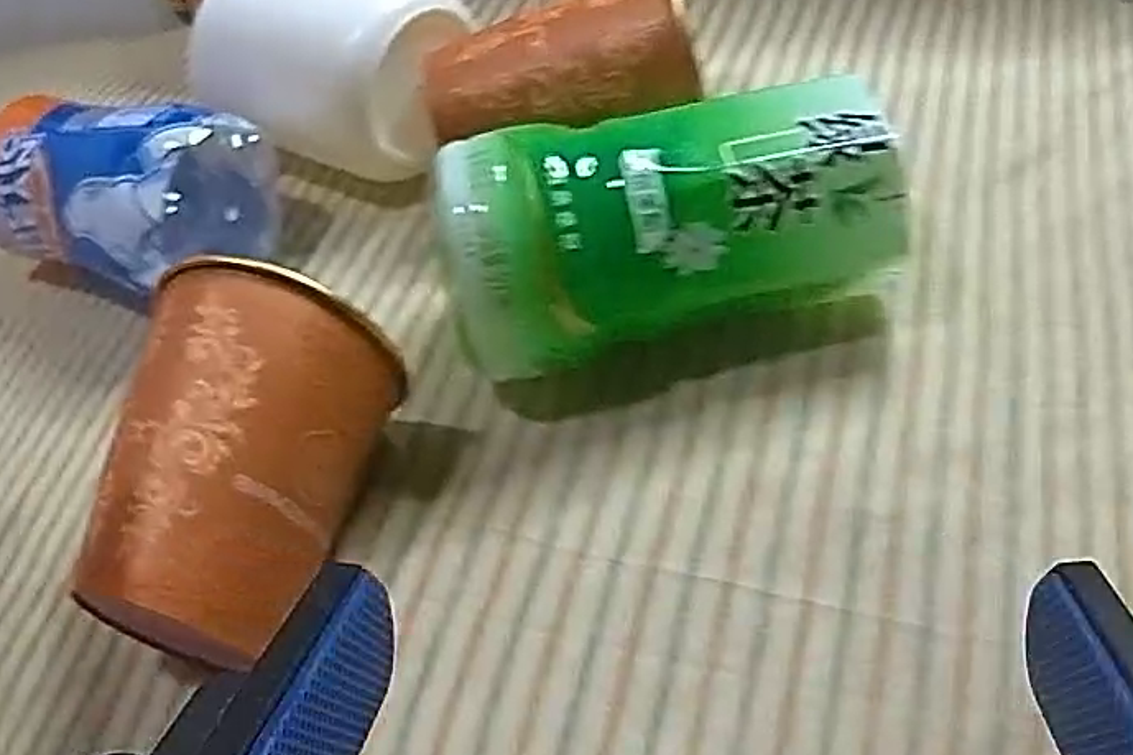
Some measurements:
the green bottle max extent: 11.6 cm.
the green bottle real width: 5.4 cm.
d(the white cup at pixel column 305, row 48, the green bottle at pixel column 579, row 242): 14.6 cm.
deeper of the white cup and the green bottle: The white cup.
